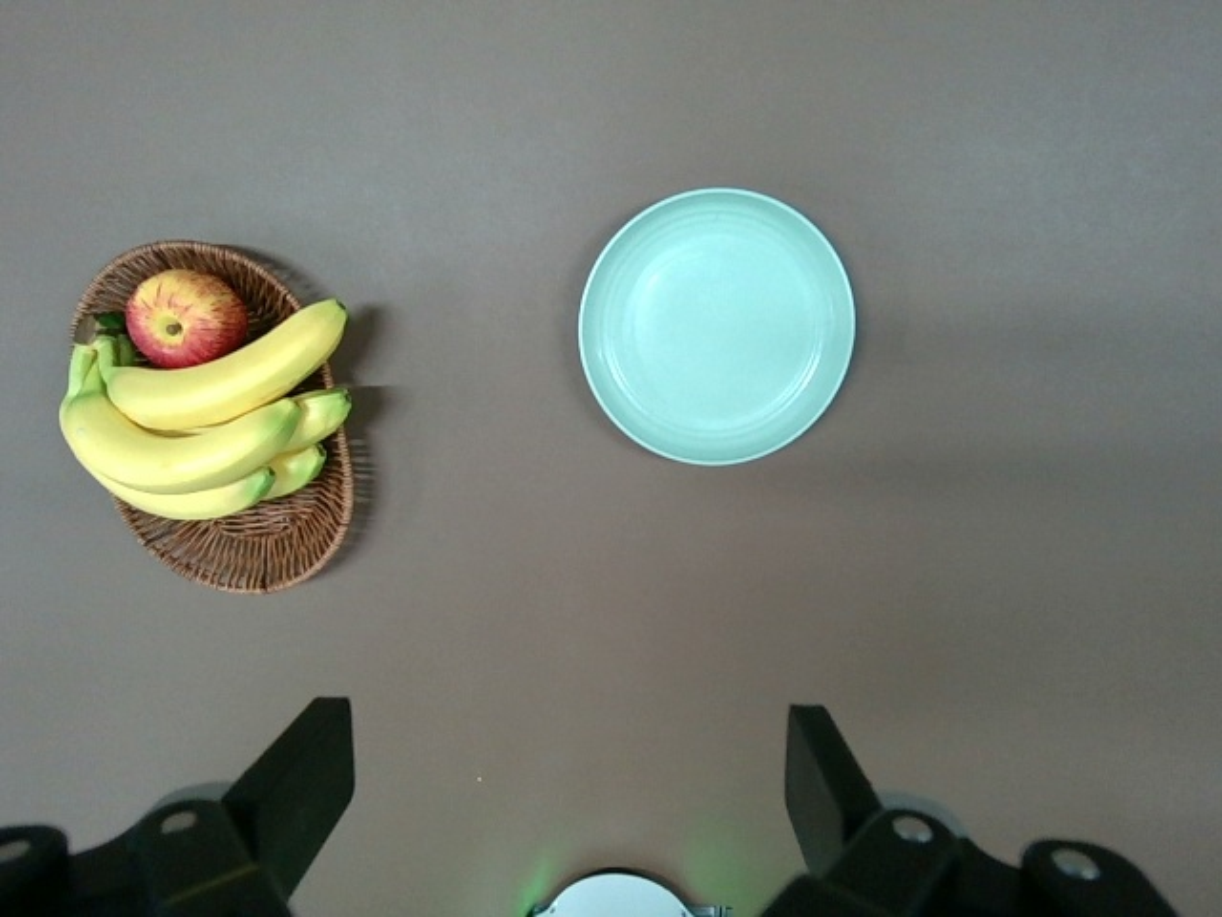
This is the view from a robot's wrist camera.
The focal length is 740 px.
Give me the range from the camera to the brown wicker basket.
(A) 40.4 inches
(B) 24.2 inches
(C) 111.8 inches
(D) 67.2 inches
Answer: B
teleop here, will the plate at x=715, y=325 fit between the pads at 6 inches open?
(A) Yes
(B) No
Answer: B
